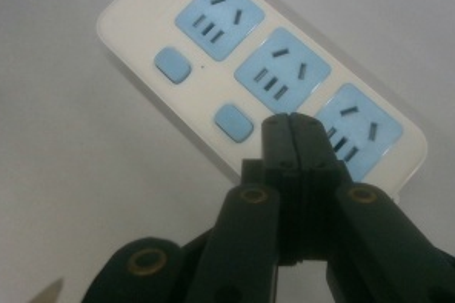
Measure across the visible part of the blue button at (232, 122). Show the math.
True span ≈ 1.8 cm
Opposite edges: (219, 109), (246, 136)
Span in pixels = √((246 - 219)² + (136 - 109)²) = 38 px
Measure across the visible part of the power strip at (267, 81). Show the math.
True span ≈ 7.0 cm
Opposite edges: (212, 148), (306, 36)
Span in pixels = √((306 - 212)² + (148 - 36)²) = 146 px
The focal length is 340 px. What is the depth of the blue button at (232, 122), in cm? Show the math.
Depth = focal length × true span / span in pixels = 340 × 1.8 / 38 = 16.1 cm
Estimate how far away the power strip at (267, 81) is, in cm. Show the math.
Depth = focal length × true span / span in pixels = 340 × 7.0 / 146 = 16.3 cm
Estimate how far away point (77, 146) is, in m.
0.191
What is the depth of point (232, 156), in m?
0.154
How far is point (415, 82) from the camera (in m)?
0.183
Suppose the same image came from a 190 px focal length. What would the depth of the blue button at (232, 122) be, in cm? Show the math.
Depth = focal length × true span / span in pixels = 190 × 1.8 / 38 = 9.0 cm
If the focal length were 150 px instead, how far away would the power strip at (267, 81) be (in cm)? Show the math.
Depth = focal length × true span / span in pixels = 150 × 7.0 / 146 = 7.2 cm
